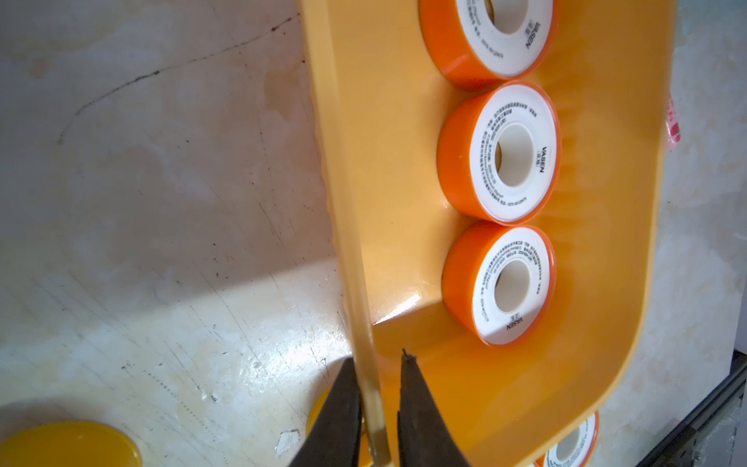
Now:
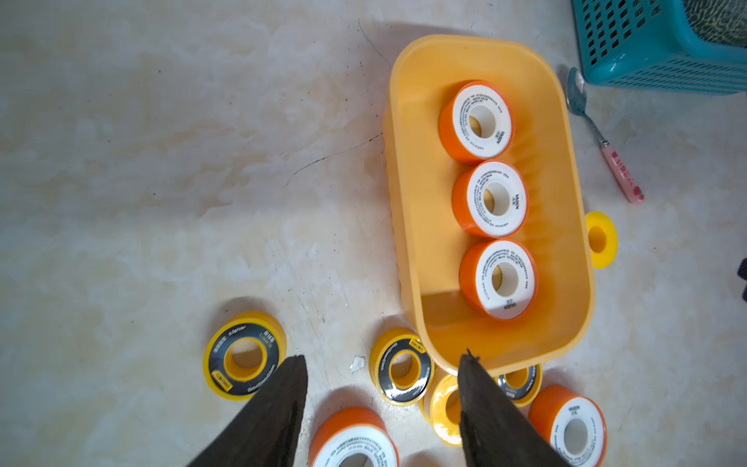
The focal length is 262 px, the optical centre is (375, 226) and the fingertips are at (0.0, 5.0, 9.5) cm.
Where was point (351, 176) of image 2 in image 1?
[236, 116]
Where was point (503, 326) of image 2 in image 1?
[500, 351]
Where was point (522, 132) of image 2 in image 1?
[567, 28]
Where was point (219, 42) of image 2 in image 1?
out of view
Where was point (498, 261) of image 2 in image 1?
[506, 261]
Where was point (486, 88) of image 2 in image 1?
out of view
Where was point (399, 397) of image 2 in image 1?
out of view
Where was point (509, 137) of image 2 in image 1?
[546, 37]
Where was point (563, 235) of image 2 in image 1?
[605, 216]
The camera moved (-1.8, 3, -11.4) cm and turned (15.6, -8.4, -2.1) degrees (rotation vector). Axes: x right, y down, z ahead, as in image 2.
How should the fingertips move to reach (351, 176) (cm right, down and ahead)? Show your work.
Same point in image 1: (236, 116)
Lens distortion: small
Corrected for the turn = (236, 116) rotated by (-15.6, 8.4, 2.1) degrees = (292, 193)
Parallax in x = 292 - 351 = -59 px
Pixels from centre = 292 - 375 = -83 px
Depth = (focal length · move right - pixels from centre · move ahead) / parallax = (262 · (-1.8) - (-83) · (-11.4)) / (-59) = (-471.6 - 946.2) / (-59) = -1417.8 / (-59) = 24.0 cm
Right of the camera ≈ -2.2 cm
Down from the camera ≈ -4.3 cm
From the fingertips = (right, down, depth) - fingertips = (-2.2, -4.3, 24.0) - (0.0, 5.0, 9.5) = (-2.2, -9.3, 14.5) cm
Would the fingertips close on that exact spot? no
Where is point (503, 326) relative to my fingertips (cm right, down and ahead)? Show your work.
Same point in image 1: (500, 351)
Lens distortion: small
Corrected for the turn = (500, 351) rotated by (-15.6, 8.4, 2.1) degrees = (578, 482)
Parallax in y = 482 - 326 = 156 px
Pixels from centre = 482 - 226 = 256 px
Depth = (focal length · move down - pixels from centre · move ahead) / parallax = (262 · 3 - 256 · (-11.4)) / 156 = (786 - (-2918.4)) / 156 = 3704.4 / 156 = 23.7 cm
Right of the camera ≈ 11.6 cm
Down from the camera ≈ 8.5 cm
From the fingertips = (right, down, depth) - fingertips = (11.6, 8.5, 23.7) - (0.0, 5.0, 9.5) = (11.6, 3.5, 14.2) cm
Would the fingertips close on that exact spot? no
